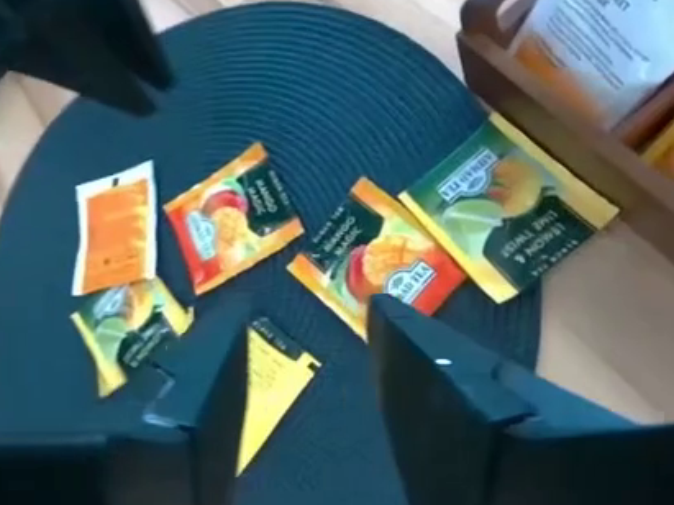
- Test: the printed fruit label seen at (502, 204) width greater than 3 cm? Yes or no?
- yes
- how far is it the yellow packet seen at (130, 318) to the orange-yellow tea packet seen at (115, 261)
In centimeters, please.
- about 4.1 cm
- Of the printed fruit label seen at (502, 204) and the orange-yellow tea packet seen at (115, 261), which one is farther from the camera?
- the orange-yellow tea packet
